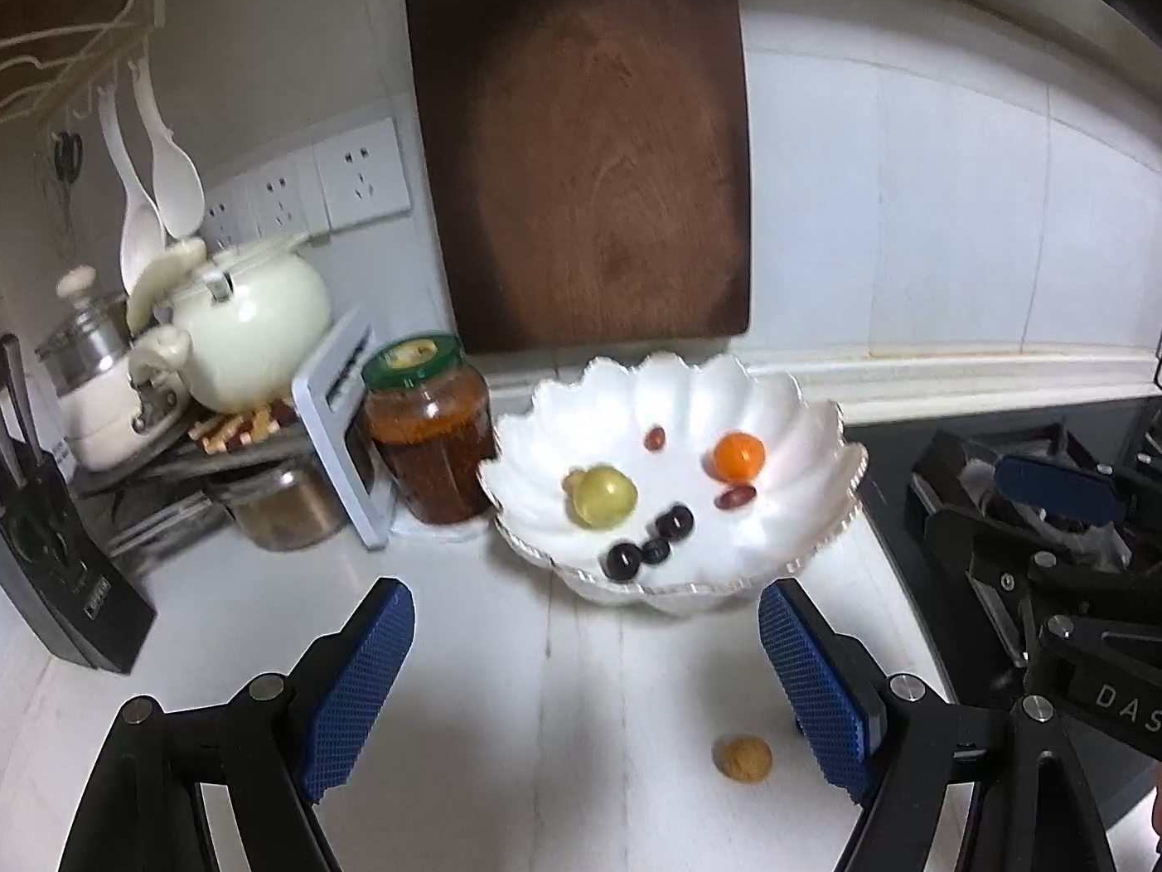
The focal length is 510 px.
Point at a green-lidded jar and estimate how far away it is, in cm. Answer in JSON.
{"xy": [428, 402], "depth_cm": 35.5}
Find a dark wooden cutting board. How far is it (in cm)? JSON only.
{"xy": [584, 110], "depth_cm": 33.5}
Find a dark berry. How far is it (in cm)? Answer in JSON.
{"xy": [622, 563], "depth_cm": 33.1}
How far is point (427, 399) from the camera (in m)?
0.355
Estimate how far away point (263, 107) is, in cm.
32.9
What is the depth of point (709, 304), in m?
0.426
